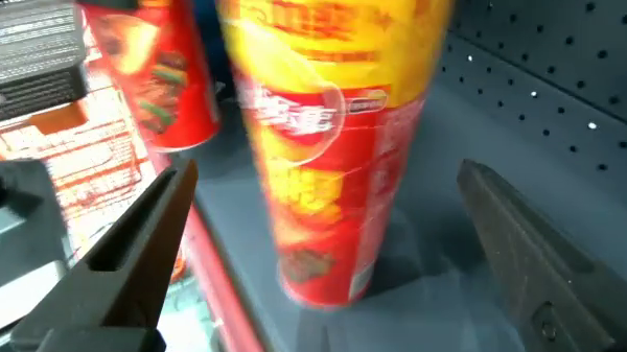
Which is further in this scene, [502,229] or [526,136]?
[526,136]

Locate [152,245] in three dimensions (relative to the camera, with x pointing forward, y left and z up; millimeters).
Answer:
(84, 40, -17)

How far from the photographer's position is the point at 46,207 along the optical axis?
422 millimetres

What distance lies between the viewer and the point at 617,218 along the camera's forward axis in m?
0.29

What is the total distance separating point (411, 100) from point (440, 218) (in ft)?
0.60

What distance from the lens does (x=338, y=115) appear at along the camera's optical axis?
0.13m

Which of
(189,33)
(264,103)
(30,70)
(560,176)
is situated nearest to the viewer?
(264,103)

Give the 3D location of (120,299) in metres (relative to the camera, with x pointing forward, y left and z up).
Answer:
(0.068, 0.039, -0.025)

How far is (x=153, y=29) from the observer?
21.8 centimetres

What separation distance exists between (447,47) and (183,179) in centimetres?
36.7

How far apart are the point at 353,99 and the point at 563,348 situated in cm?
9.2

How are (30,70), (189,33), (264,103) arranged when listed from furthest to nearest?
(30,70), (189,33), (264,103)

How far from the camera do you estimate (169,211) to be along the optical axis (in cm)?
9.6

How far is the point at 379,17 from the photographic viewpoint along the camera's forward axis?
0.11 metres

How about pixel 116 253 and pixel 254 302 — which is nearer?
pixel 116 253

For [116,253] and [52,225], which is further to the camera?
[52,225]

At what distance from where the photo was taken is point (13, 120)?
0.56 m

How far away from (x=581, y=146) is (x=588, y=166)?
2.0cm

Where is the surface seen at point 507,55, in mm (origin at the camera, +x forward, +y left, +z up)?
(330, -185, 115)

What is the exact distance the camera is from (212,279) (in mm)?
255

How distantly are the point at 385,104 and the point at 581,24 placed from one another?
24.5 centimetres

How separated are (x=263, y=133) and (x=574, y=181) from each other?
32.0 centimetres

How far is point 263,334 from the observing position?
229 mm
